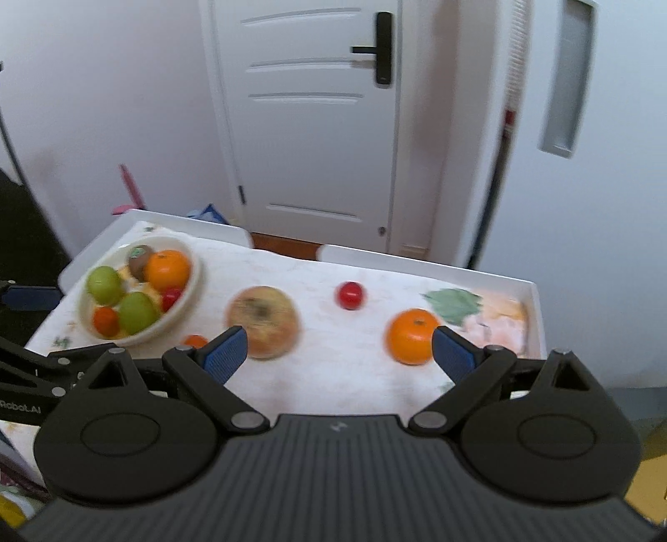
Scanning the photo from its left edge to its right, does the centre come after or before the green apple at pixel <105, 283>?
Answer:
After.
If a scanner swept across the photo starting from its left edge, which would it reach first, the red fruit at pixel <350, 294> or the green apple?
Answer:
The green apple.
